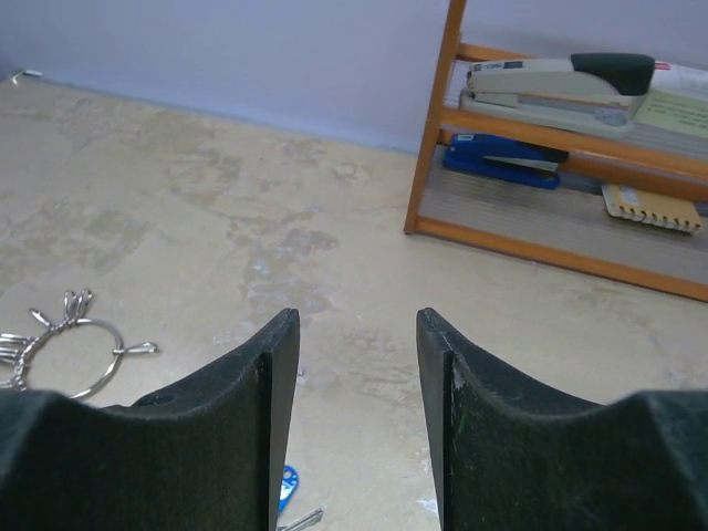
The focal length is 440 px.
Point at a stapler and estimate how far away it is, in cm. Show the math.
Location: (586, 93)
Edge pixels: (469, 68), (642, 99)
Span in pixels = sqrt((642 - 469)^2 + (99 - 68)^2) = 176 px
Physical span ≈ 14.9 cm
Depth = focal length * physical span / span in pixels = 440 * 14.9 / 176 = 37.2 cm
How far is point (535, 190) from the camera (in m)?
0.560
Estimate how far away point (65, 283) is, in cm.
43.7
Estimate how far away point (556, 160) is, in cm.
53.9
